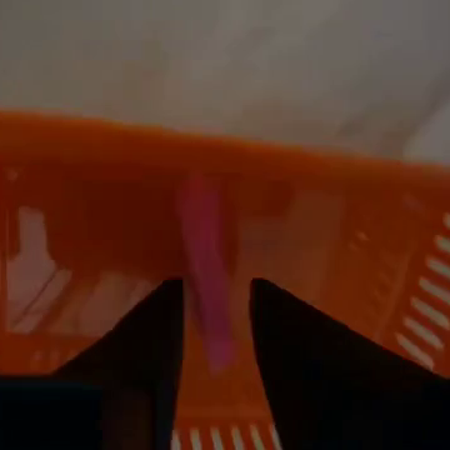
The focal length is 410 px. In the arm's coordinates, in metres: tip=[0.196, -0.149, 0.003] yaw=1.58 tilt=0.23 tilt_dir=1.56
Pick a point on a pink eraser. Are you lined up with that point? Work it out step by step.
Pink eraser: at (203, 270)
Where the gripper would land: (209, 278)
Offset right in the image ≈ -0.002 m
Offset up in the image ≈ 0.002 m
Image right, in the arm's axes = (cos(yaw), sin(yaw)) = (cos(1.58), sin(1.58)) = (-0.009, 1.000)
Image up, in the arm's axes = (-sin(yaw), cos(yaw)) = (-1.000, -0.009)
Move = offset right * image right + offset up * image up = -0.002 * (-0.009, 1.000) + 0.002 * (-1.000, -0.009) = (-0.002, -0.002) m
New position = tip + move = (0.196, -0.149) + (-0.002, -0.002) = (0.194, -0.151) m
Distance to move = sqrt((-0.002)^2 + (-0.002)^2) = 0.003 m
Lined up (within 0.02 m)? 0.003 < 0.02, so yes
